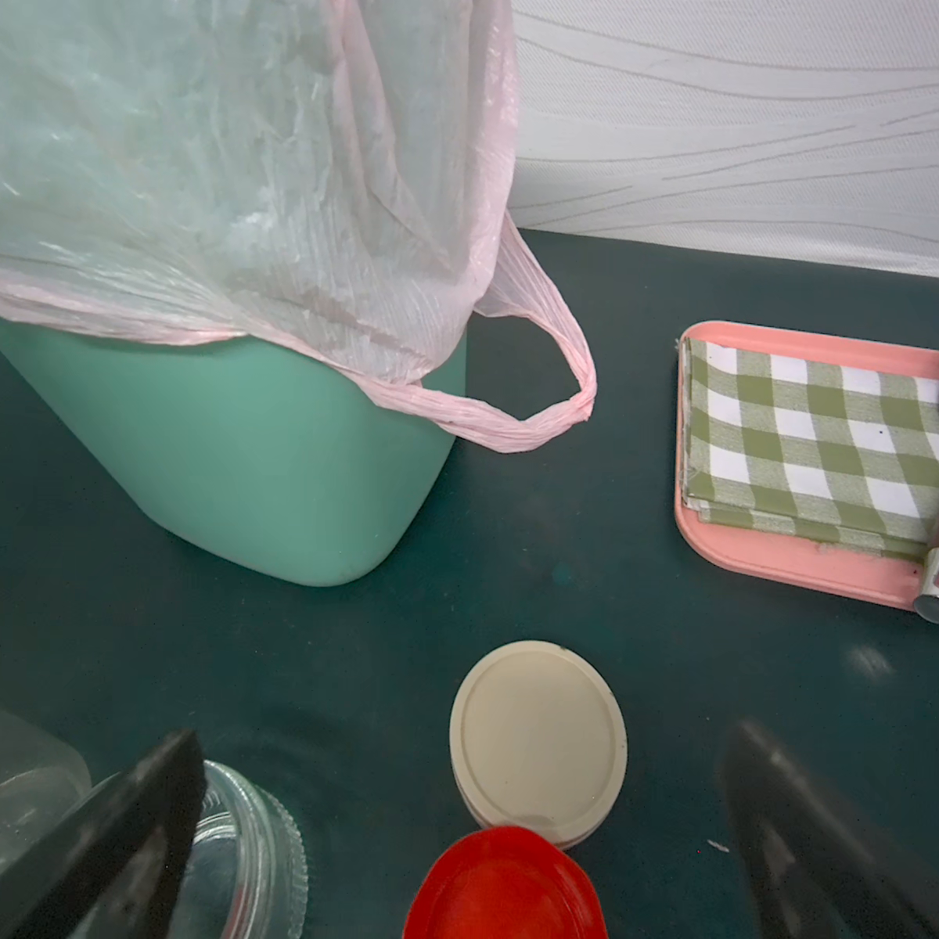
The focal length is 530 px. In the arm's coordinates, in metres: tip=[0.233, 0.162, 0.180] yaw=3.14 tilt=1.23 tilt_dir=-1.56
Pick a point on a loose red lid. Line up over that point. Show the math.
Loose red lid: pixel (504, 887)
Spot straight below the gripper: (478, 887)
Offset right in the picture ~ 0.011 m
Offset up in the picture ~ 0.000 m
Picture right, in the arm's axes = (cos(yaw), sin(yaw)) = (cos(3.14), sin(3.14)) = (-1.000, 0.002)
Picture up, in the arm's axes = (-sin(yaw), cos(yaw)) = (-0.002, -1.000)
Move = offset right * picture right + offset up * picture up = 0.011 * (-1.000, 0.002) + 0.000 * (-0.002, -1.000) = (-0.011, 0.000) m
Target = tip + move = (0.233, 0.162) + (-0.011, 0.000) = (0.222, 0.162) m
Length of the move = sqrt((-0.011)**2 + 0.000**2) = 0.011 m
Lined up already (within 0.02 m)? 0.011 < 0.02, so yes
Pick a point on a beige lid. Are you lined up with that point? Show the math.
Beige lid: pixel (539, 740)
Spot straight below the gripper: (478, 887)
Offset right in the picture ~ 0.030 m
Offset up in the picture ~ 0.051 m
Picture right, in the arm's axes = (cos(yaw), sin(yaw)) = (cos(3.14), sin(3.14)) = (-1.000, 0.002)
Picture up, in the arm's axes = (-sin(yaw), cos(yaw)) = (-0.002, -1.000)
Move = offset right * picture right + offset up * picture up = 0.030 * (-1.000, 0.002) + 0.051 * (-0.002, -1.000) = (-0.030, -0.051) m
Target = tip + move = (0.233, 0.162) + (-0.030, -0.051) = (0.203, 0.111) m
Length of the move = sqrt((-0.030)**2 + (-0.051)**2) = 0.059 m
Lined up (within 0.02 m)? 0.059 >= 0.02, so no
